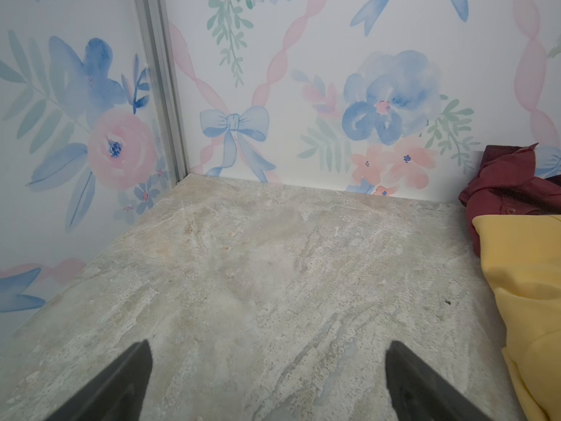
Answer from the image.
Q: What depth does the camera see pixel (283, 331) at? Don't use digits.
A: nine inches
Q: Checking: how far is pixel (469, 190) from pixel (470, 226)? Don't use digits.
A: three inches
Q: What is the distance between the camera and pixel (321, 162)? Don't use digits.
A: nineteen inches
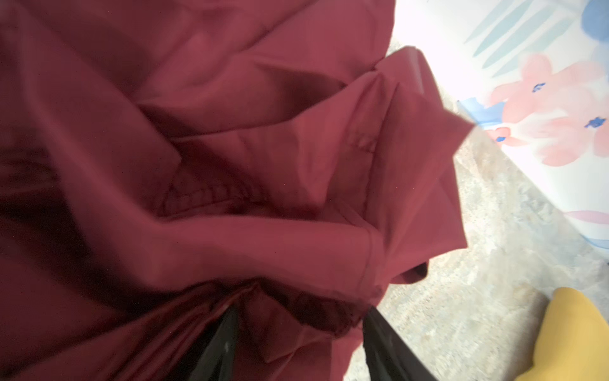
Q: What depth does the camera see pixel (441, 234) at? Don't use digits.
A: five inches
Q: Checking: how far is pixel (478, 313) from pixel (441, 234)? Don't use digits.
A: five inches
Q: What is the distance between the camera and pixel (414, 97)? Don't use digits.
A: four inches
